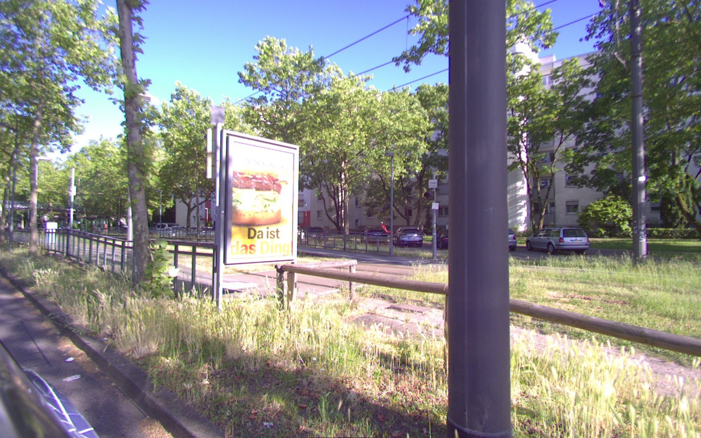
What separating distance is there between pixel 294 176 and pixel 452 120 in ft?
14.5

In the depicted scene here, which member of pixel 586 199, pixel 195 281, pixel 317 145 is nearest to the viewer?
pixel 195 281

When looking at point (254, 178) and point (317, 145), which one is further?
point (317, 145)

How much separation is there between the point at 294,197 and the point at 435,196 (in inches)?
1671

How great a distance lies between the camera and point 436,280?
28.8 feet

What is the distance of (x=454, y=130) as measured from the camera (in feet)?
6.92

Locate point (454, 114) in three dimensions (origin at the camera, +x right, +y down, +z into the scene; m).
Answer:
(0.62, -0.56, 2.05)

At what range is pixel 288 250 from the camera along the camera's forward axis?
20.1 ft

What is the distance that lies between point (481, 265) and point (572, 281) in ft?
9.48

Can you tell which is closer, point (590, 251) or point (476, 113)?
point (476, 113)

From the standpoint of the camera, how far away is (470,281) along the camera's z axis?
338 inches

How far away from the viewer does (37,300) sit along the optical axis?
6.65 metres

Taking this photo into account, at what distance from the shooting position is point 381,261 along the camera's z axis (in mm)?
14531

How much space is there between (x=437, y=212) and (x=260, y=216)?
141ft

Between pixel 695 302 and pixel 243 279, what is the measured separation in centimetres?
903

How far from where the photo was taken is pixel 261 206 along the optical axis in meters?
5.75

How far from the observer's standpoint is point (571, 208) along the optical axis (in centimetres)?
3818

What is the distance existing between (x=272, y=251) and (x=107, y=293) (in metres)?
3.95

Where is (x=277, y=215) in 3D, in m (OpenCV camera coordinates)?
(-1.12, -0.04, 6.02)

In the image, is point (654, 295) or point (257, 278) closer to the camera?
point (654, 295)

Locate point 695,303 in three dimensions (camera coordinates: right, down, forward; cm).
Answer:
(568, 136, 590)

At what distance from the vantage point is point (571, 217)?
3783 cm

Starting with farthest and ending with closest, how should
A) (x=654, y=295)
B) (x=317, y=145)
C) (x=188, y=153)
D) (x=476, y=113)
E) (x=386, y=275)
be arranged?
(x=188, y=153), (x=317, y=145), (x=386, y=275), (x=654, y=295), (x=476, y=113)
